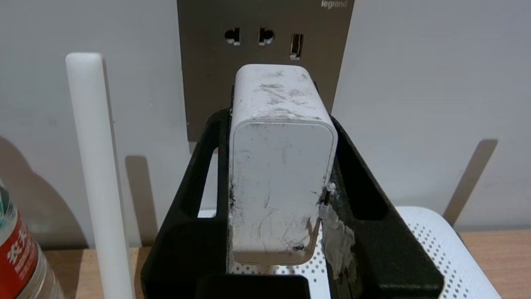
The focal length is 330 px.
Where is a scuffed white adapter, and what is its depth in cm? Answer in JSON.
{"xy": [281, 164], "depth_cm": 9.2}
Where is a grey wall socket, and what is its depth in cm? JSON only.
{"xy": [265, 43], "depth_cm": 17.4}
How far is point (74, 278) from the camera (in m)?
0.233
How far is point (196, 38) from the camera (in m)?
0.169
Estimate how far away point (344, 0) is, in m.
0.166
